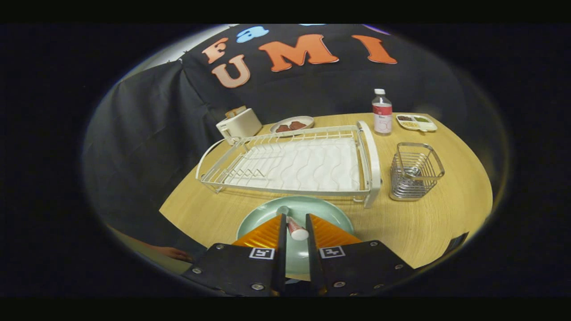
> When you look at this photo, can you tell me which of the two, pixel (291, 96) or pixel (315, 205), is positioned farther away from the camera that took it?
Pixel (291, 96) is deeper.
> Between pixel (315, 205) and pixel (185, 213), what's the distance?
437 mm
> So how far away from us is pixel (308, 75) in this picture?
It's 521 mm away.
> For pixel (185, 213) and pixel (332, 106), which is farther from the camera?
Pixel (332, 106) is farther.
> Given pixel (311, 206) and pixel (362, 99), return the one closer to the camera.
The closer one is pixel (311, 206).
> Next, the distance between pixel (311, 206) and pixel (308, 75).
Approximately 577 mm.
